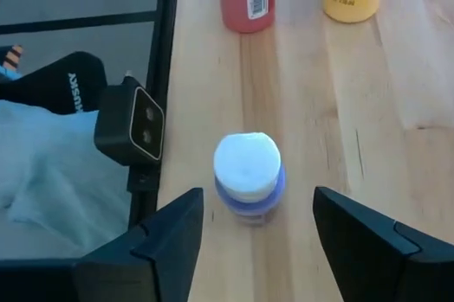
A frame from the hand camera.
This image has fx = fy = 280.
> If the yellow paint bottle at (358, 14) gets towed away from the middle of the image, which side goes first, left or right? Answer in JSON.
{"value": "right"}
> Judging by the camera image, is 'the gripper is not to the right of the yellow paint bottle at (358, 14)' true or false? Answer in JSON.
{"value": "true"}
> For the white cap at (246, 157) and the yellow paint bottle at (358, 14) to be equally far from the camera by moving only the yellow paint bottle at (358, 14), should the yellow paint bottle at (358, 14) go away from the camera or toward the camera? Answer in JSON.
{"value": "toward the camera"}
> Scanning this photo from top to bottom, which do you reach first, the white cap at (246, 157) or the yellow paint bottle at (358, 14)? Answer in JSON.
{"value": "the yellow paint bottle"}
